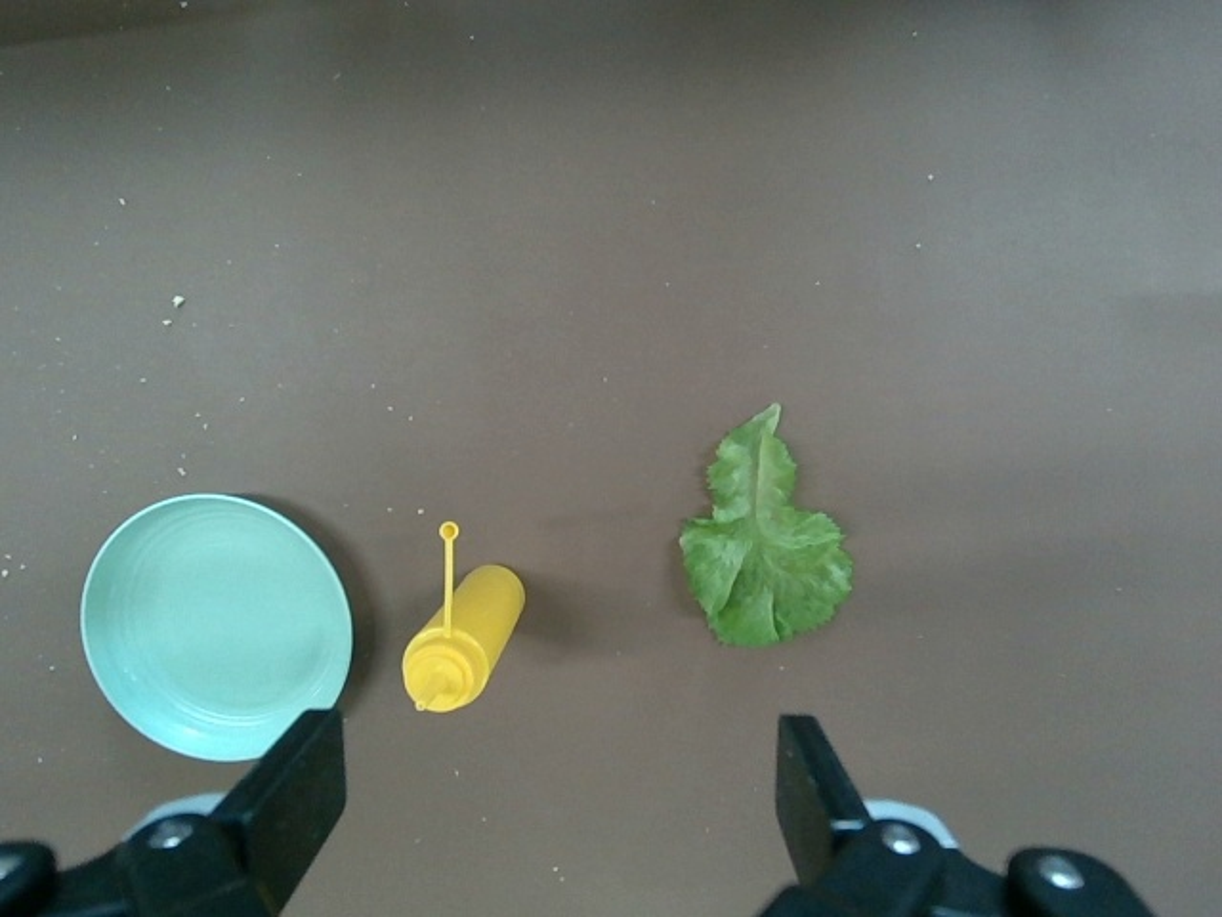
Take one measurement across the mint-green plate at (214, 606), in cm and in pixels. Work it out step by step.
Real size ≈ 19.4 cm
Edges: (109, 698), (319, 548)
Apparent size = sqrt((319 - 109)^2 + (698 - 548)^2) = 258 px
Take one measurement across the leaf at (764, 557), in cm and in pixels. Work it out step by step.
Real size ≈ 14.0 cm
Edges: (716, 460), (801, 633)
Apparent size = sqrt((801 - 716)^2 + (633 - 460)^2) = 193 px
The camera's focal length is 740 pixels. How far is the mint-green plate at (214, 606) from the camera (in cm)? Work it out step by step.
Depth = focal length * real size / apparent size = 740 * 19.4 / 258 = 55.6 cm
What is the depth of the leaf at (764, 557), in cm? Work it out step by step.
Depth = focal length * real size / apparent size = 740 * 14.0 / 193 = 53.7 cm
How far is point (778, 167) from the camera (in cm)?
50.1
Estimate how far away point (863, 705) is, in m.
0.54
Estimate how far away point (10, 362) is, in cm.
53.2
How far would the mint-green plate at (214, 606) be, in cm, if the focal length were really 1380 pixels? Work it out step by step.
Depth = focal length * real size / apparent size = 1380 * 19.4 / 258 = 103.8 cm
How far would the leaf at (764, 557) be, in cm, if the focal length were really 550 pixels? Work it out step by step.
Depth = focal length * real size / apparent size = 550 * 14.0 / 193 = 39.9 cm
